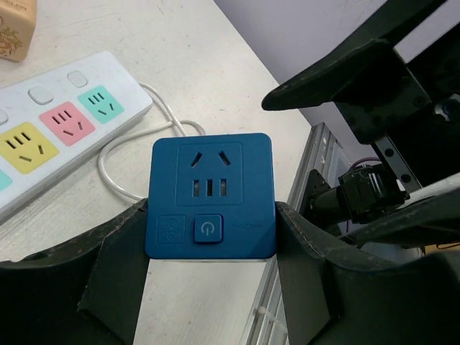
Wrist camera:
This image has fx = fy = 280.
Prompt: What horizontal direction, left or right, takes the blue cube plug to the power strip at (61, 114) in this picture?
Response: Left.

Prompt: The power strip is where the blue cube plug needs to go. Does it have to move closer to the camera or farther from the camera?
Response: Farther.

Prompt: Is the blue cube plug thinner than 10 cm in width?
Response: Yes.

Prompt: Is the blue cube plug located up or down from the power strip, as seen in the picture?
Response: Down.

